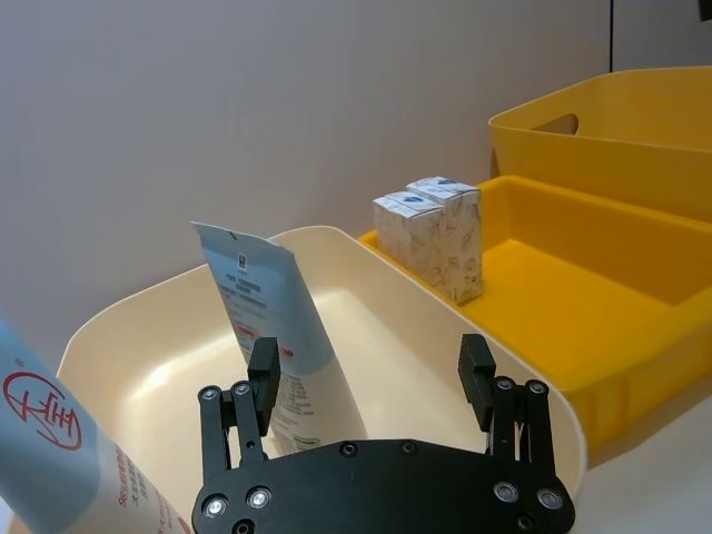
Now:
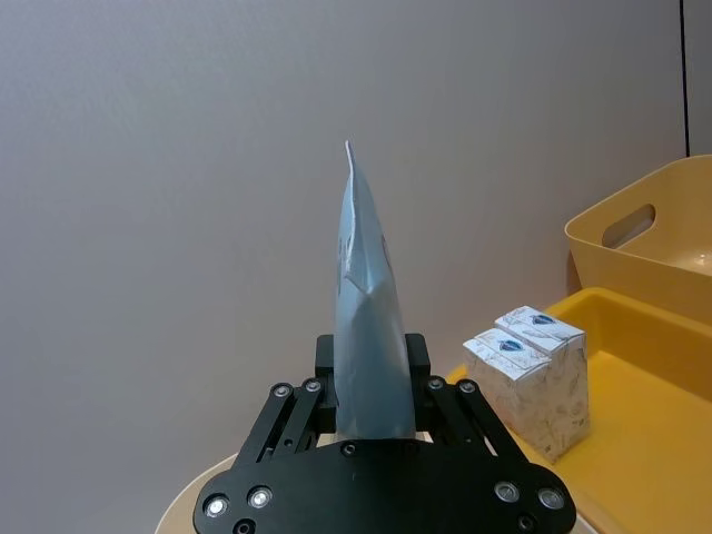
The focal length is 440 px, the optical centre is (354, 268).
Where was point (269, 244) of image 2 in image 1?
[196, 89]
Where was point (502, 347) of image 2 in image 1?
[405, 200]
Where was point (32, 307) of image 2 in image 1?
out of view
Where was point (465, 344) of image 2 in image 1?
[375, 200]
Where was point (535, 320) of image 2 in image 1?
[440, 182]
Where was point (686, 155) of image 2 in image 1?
[611, 72]
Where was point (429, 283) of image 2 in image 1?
[354, 157]
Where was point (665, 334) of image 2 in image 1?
[559, 209]
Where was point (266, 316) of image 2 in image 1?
[190, 164]
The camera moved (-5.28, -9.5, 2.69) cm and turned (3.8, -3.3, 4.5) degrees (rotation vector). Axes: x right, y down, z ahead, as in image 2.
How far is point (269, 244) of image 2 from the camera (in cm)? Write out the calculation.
Same point in image 1: (196, 89)
Lens distortion: small
Corrected for the turn = (196, 89) rotated by (-3.8, 3.3, -4.5) degrees = (216, 136)
Disparity in y = 136 − 244 = -108 px
Pixels from centre = 136 − 268 = -132 px
Depth = (focal length × move down − pixels from centre × move ahead) / disparity = (440 × (-9.5) − (-132) × 2.69) / (-108) = (-4180 − (-355.08)) / (-108) = -3824.92 / (-108) = 35.4 cm
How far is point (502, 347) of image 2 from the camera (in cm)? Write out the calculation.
Same point in image 1: (405, 200)
Lens distortion: small
Corrected for the turn = (405, 200) rotated by (-3.8, 3.3, -4.5) degrees = (426, 224)
Disparity in y = 224 − 347 = -123 px
Pixels from centre = 224 − 268 = -44 px
Depth = (focal length × move down − pixels from centre × move ahead) / disparity = (440 × (-9.5) − (-44) × 2.69) / (-123) = (-4180 − (-118.36)) / (-123) = -4061.64 / (-123) = 33.0 cm
